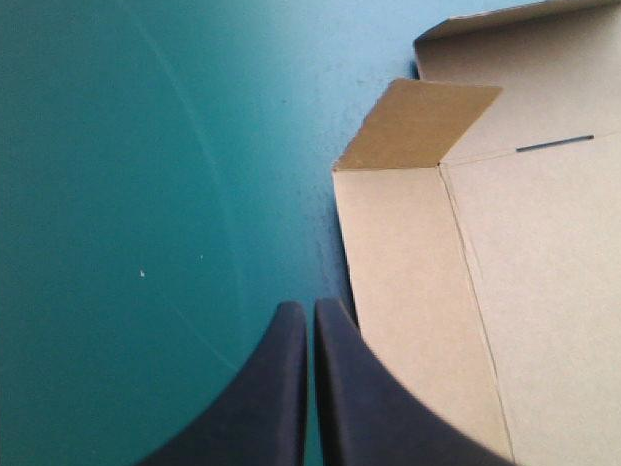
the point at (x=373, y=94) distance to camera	40.4 cm
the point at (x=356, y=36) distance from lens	41.4 cm
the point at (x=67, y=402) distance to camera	37.3 cm
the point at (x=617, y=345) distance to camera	36.1 cm
